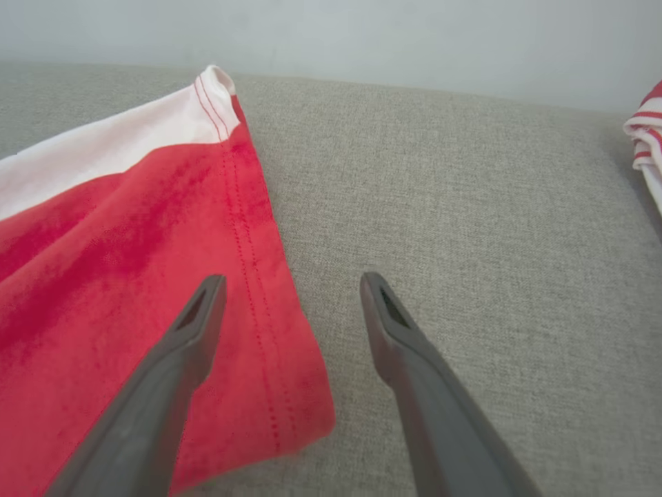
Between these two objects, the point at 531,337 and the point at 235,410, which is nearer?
the point at 235,410

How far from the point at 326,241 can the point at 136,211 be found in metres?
0.09

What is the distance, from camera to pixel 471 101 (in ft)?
0.80

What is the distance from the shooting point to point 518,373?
127 millimetres

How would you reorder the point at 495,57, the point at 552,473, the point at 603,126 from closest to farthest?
the point at 552,473 → the point at 603,126 → the point at 495,57

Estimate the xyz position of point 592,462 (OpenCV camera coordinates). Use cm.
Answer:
(8.8, 7.2, 11.0)

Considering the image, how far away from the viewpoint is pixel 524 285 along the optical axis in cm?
15.0

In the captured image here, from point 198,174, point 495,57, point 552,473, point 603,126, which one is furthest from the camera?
point 495,57

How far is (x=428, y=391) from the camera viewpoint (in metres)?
0.07

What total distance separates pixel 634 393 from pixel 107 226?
0.739 ft

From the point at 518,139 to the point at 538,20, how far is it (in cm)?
18.9

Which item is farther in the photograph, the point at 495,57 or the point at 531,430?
the point at 495,57

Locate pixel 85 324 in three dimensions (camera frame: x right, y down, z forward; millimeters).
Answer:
(-101, 31, 128)

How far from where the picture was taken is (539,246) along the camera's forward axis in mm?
162

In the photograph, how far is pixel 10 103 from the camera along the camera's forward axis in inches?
9.64

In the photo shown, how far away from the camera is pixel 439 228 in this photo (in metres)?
0.17

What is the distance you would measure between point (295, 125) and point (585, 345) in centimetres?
19.1

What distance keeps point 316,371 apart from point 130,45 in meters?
0.45

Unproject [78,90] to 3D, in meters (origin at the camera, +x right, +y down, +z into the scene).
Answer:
(-0.200, -0.126, 0.256)

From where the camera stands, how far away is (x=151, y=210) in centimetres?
15.7

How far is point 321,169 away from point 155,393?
0.501ft

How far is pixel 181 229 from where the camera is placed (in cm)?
15.7

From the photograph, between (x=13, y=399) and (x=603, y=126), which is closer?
(x=13, y=399)
